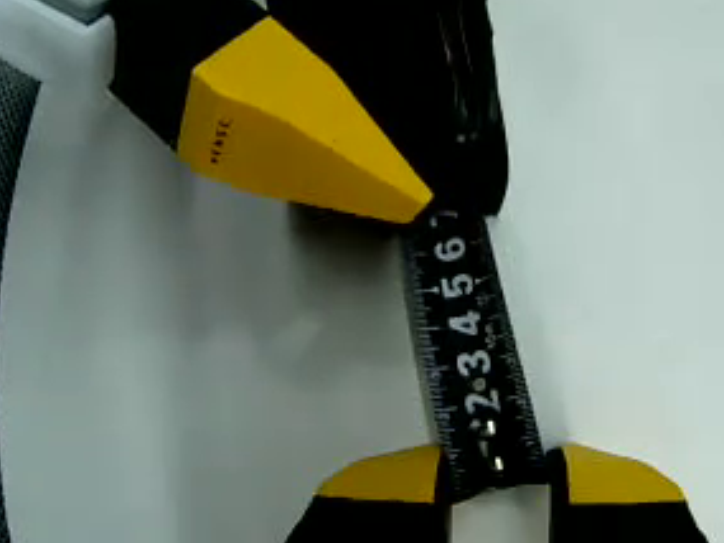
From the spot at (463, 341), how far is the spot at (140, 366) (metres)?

I'd say 0.113 meters.

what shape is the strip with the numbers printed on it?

It's a long, narrow, straight strip.

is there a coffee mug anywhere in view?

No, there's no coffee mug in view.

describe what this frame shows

A black numbered measuring strip extends from a black and yellow object down between two yellow-and-black gripper fingers, over a pale surface.

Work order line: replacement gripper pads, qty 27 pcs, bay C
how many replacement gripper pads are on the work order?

27 pcs

